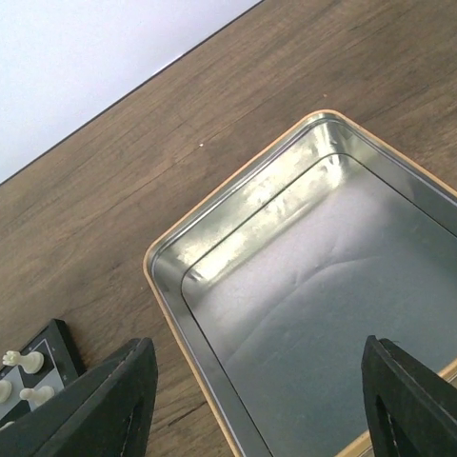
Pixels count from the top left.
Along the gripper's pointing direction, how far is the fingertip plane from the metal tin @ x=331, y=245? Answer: 17.9 cm
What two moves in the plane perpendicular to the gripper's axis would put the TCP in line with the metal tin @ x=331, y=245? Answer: right 5.6 cm / down 5.9 cm
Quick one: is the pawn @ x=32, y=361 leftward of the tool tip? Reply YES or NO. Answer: YES
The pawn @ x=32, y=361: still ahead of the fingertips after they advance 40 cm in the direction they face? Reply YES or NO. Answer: NO
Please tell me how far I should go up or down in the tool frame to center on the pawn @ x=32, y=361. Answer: down 16.1 cm
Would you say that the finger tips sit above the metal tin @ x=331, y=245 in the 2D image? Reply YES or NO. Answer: NO
